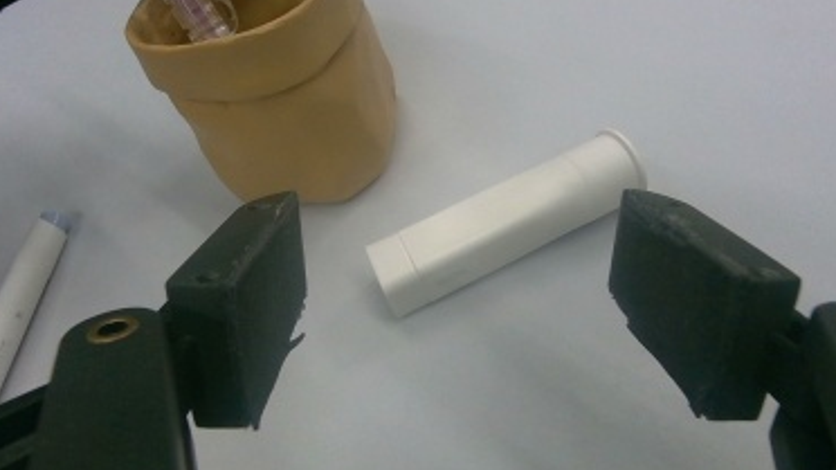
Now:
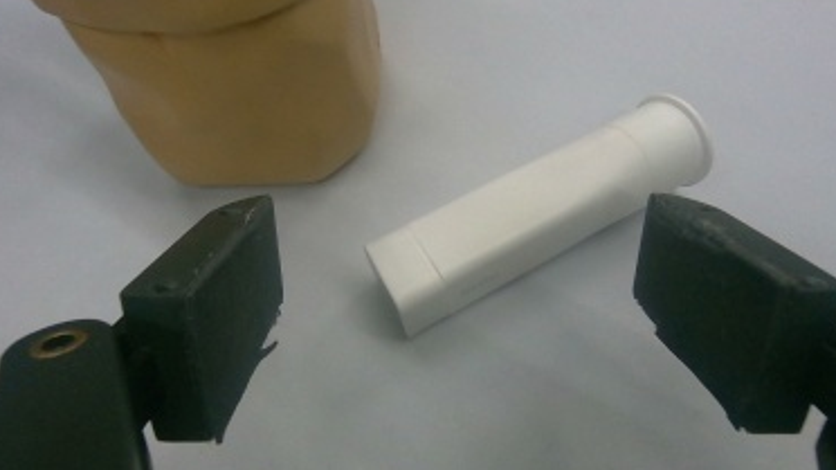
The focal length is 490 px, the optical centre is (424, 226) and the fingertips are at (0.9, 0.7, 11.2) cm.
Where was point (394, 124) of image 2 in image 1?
[407, 154]
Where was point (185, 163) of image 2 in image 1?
[246, 188]
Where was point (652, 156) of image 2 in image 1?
[591, 179]
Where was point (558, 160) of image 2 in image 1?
[516, 182]
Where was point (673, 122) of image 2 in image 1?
[610, 153]
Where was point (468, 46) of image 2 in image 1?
[472, 88]
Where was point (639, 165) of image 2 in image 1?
[579, 186]
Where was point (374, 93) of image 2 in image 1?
[388, 131]
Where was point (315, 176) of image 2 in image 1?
[342, 197]
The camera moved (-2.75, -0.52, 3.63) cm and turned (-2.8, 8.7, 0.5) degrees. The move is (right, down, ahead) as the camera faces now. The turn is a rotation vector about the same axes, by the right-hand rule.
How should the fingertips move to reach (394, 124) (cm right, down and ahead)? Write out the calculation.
In image 1: (407, 154)
Lens distortion: small
Corrected for the turn = (407, 154) rotated by (2.8, -8.7, -0.5) degrees = (330, 128)
Parallax in x = 330 - 394 = -64 px
Pixels from centre = 330 - 424 = -94 px
Depth = (focal length * move right - pixels from centre * move ahead) / parallax = (490 * (-2.75) - (-94) * 3.63) / (-64) = (-1347.5 - (-341.22)) / (-64) = -1006.28 / (-64) = 15.7 cm
Right of the camera = (x - centre x) * depth / focal length = (394 - 424) * 15.7 / 490 = -1.0 cm
Down from the camera = (y - centre y) * depth / focal length = (124 - 226) * 15.7 / 490 = -3.3 cm
Offset = (right, down, depth) - fingertips = (-1.0, -3.3, 15.7) - (0.9, 0.7, 11.2) = (-1.9, -4.0, 4.5) cm
Between the fingers? no
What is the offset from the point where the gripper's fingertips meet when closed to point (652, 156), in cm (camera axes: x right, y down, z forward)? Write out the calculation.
In image 1: (591, 179)
Lens distortion: small
Corrected for the turn = (591, 179) rotated by (2.8, -8.7, -0.5) degrees = (512, 156)
Parallax in x = 512 - 652 = -140 px
Pixels from centre = 512 - 424 = 88 px
Depth = (focal length * move right - pixels from centre * move ahead) / parallax = (490 * (-2.75) - 88 * 3.63) / (-140) = (-1347.5 - 319.44) / (-140) = -1666.94 / (-140) = 11.9 cm
Right of the camera = (x - centre x) * depth / focal length = (652 - 424) * 11.9 / 490 = 5.5 cm
Down from the camera = (y - centre y) * depth / focal length = (156 - 226) * 11.9 / 490 = -1.7 cm
Offset = (right, down, depth) - fingertips = (5.5, -1.7, 11.9) - (0.9, 0.7, 11.2) = (4.6, -2.4, 0.7) cm
Between the fingers? no
